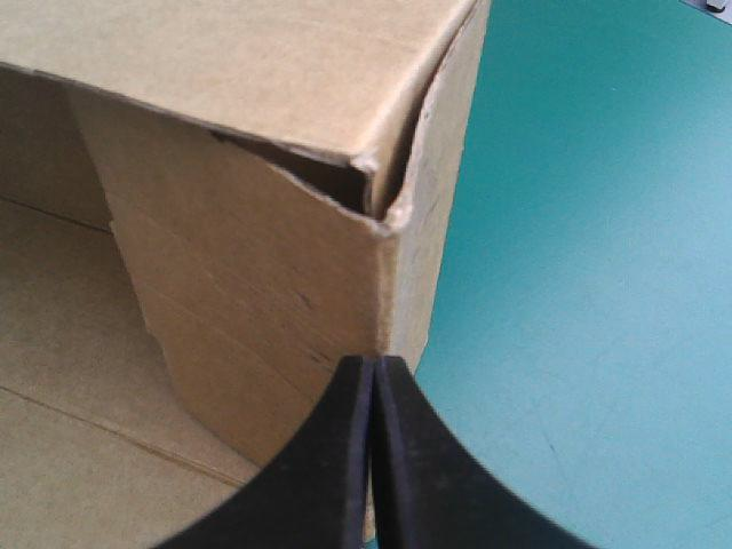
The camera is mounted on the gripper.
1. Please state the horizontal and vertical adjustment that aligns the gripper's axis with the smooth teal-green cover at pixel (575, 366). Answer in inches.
right by 4.0; down by 3.1
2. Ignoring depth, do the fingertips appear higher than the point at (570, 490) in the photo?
yes
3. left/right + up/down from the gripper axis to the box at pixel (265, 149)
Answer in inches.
left by 0.8; up by 2.1
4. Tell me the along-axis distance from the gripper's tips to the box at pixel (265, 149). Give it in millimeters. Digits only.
5
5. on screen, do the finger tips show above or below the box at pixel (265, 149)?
below
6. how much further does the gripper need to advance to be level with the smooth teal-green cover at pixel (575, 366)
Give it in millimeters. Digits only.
134
